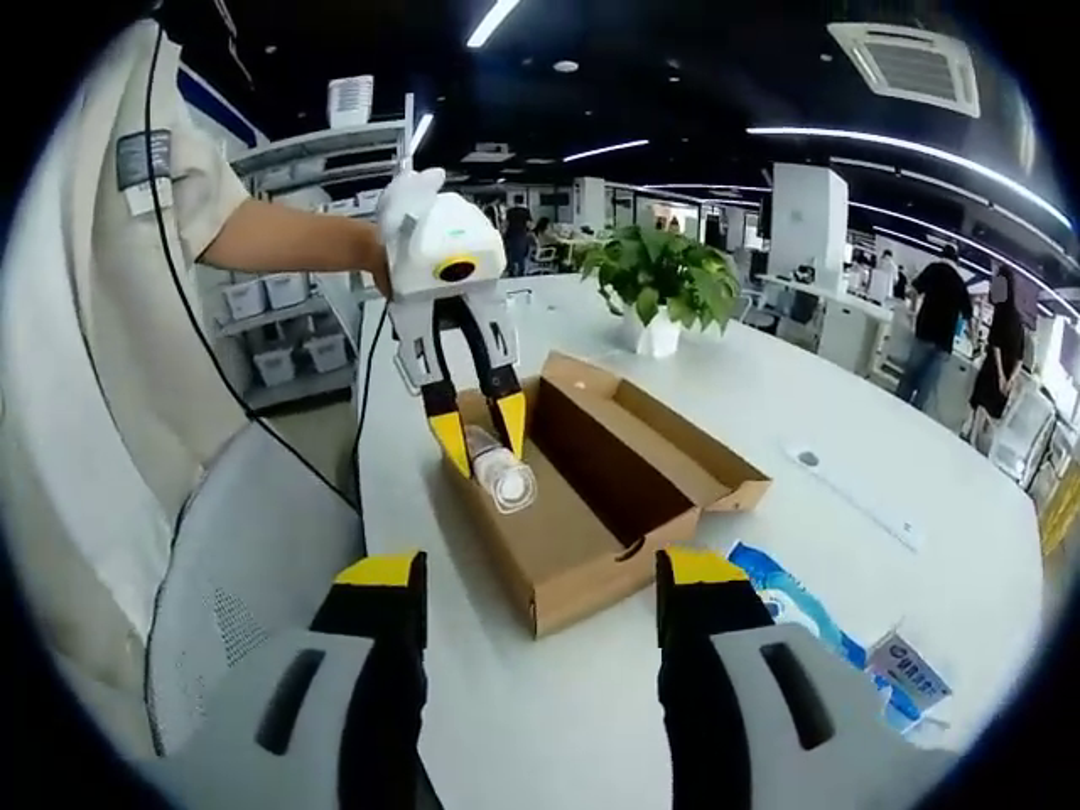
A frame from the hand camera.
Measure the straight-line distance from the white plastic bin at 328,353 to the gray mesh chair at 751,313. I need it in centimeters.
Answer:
365.9 cm.
